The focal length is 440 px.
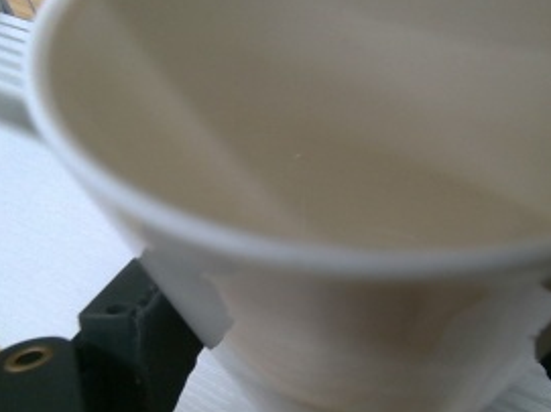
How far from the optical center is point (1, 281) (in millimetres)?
160

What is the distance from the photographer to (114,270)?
6.21 inches

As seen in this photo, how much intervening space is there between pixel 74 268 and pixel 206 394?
6.8 centimetres

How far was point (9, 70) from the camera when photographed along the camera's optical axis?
0.250m

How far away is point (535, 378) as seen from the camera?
0.391 ft

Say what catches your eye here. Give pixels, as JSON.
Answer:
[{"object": "cup", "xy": [379, 179]}]

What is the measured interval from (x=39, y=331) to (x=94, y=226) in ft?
0.139

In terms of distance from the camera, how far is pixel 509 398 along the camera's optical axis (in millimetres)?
116

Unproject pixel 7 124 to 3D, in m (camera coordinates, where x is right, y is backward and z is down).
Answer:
(-0.123, -0.218, -0.037)

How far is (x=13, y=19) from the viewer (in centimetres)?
28.9

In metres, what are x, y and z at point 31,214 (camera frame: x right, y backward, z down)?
(-0.093, -0.180, 0.003)

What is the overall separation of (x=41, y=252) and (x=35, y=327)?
0.101 feet

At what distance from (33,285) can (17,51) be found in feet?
0.543

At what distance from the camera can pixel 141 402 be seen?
69mm

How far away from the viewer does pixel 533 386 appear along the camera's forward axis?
11.8 cm
